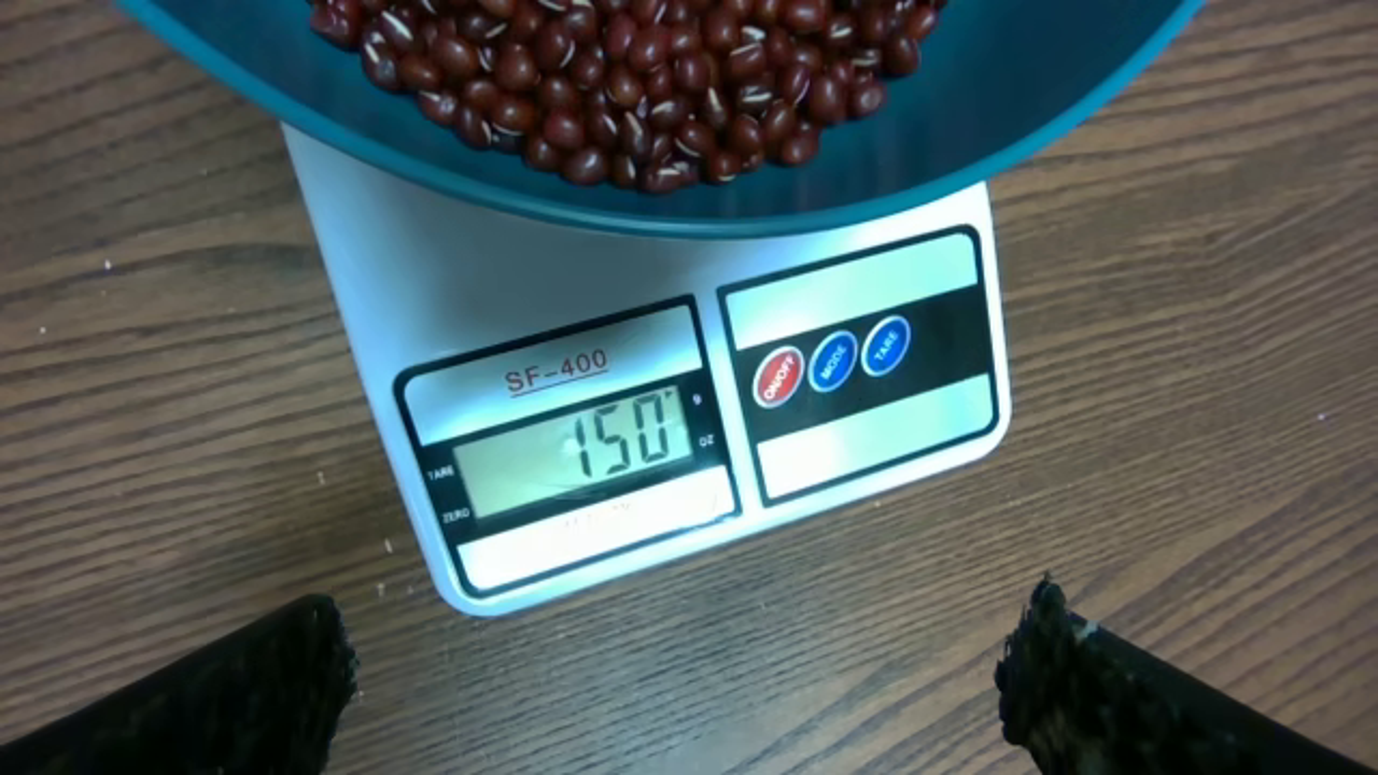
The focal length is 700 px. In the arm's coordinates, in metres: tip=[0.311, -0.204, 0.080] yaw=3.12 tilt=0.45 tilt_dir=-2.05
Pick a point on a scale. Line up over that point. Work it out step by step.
Scale: at (649, 541)
Where the gripper would land: (623, 514)
Error right in the picture ≈ 0.006 m
Error up in the picture ≈ -0.008 m
Picture right, in the arm's axes = (cos(yaw), sin(yaw)) = (cos(3.12), sin(3.12)) = (-1.000, 0.022)
Picture up, in the arm's axes = (-sin(yaw), cos(yaw)) = (-0.022, -1.000)
Move = error right × picture right + error up × picture up = 0.006 × (-1.000, 0.022) + (-0.008) × (-0.022, -1.000) = (-0.006, 0.008) m
New position = tip + move = (0.311, -0.204) + (-0.006, 0.008) = (0.305, -0.196) m
Distance to move = √((-0.006)² + 0.008²) = 0.010 m
Lined up before the move (within 0.02 m)? 0.010 < 0.02, so yes
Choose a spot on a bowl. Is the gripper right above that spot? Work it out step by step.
Bowl: at (1034, 108)
Where the gripper would land: (623, 514)
Error right in the picture ≈ 0.047 m
Error up in the picture ≈ 0.073 m
Picture right, in the arm's axes = (cos(yaw), sin(yaw)) = (cos(3.12), sin(3.12)) = (-1.000, 0.022)
Picture up, in the arm's axes = (-sin(yaw), cos(yaw)) = (-0.022, -1.000)
Move = error right × picture right + error up × picture up = 0.047 × (-1.000, 0.022) + 0.073 × (-0.022, -1.000) = (-0.049, -0.072) m
New position = tip + move = (0.311, -0.204) + (-0.049, -0.072) = (0.262, -0.276) m
Distance to move = √((-0.049)² + (-0.072)²) = 0.087 m
Lined up (within 0.02 m)? 0.087 ≥ 0.02, so no
